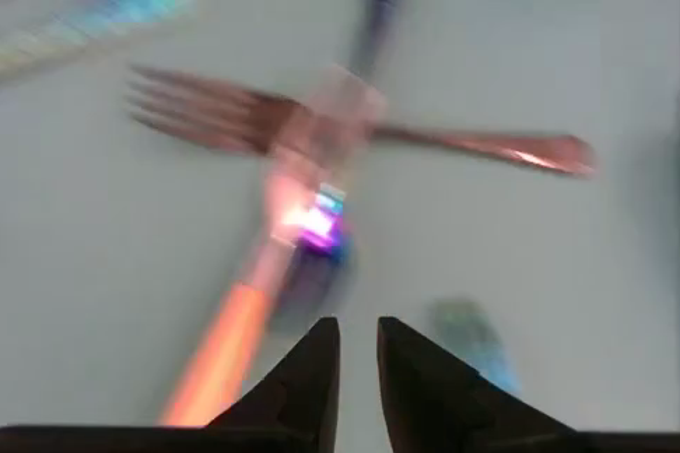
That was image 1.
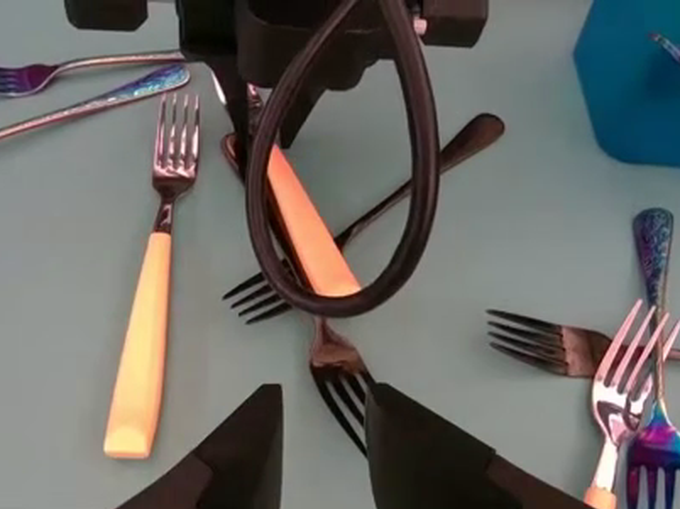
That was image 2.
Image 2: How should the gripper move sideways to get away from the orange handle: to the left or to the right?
Right.

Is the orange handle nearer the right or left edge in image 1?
Left.

